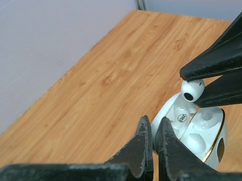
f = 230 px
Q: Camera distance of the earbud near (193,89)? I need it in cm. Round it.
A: Close to 14 cm.
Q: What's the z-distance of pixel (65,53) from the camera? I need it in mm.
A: Looks like 704 mm.
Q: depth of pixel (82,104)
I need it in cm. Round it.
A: I'd say 61 cm.
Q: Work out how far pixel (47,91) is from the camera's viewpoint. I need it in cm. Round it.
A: It's about 69 cm away.
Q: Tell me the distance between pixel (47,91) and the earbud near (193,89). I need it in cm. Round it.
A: Around 60 cm.
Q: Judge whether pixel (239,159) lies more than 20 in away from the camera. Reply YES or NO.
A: NO
